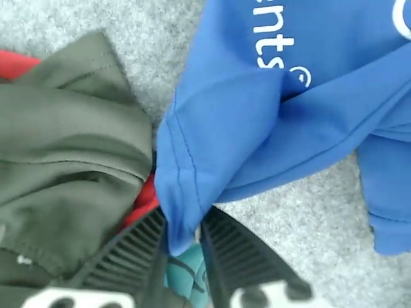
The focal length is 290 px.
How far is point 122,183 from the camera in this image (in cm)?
13.6

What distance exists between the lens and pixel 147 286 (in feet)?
0.27

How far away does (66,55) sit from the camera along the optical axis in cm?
15.6

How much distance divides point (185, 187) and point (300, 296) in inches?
2.29

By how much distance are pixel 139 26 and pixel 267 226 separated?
0.14 m

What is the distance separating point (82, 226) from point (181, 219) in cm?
4.4

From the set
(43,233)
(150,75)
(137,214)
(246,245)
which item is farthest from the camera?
(150,75)

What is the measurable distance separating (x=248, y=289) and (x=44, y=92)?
12.5 centimetres

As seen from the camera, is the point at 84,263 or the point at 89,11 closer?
the point at 84,263

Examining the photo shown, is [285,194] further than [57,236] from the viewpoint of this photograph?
Yes

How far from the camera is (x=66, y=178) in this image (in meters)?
0.13

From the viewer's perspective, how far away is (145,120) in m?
0.15

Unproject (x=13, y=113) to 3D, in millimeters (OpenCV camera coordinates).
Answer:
(-86, -19, 130)

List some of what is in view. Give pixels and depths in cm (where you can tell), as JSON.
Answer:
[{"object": "red shirt", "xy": [144, 202], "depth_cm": 14.5}, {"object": "olive green shirt", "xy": [65, 174], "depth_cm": 13.1}, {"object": "blue shirt", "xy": [257, 115]}]

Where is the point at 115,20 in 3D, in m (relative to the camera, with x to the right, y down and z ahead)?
(-0.048, -0.072, 0.156)

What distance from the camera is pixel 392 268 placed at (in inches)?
7.28

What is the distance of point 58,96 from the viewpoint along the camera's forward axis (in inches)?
5.46

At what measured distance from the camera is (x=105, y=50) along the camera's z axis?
0.15m
